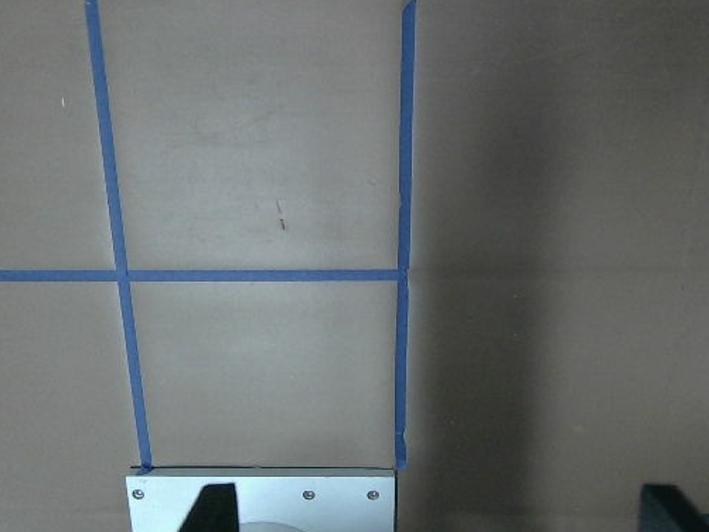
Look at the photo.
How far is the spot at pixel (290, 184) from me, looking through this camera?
54.4 cm
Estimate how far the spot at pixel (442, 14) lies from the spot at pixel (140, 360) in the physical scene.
38.7 cm
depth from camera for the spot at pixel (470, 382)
59.2 cm
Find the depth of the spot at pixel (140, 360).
59.7 cm
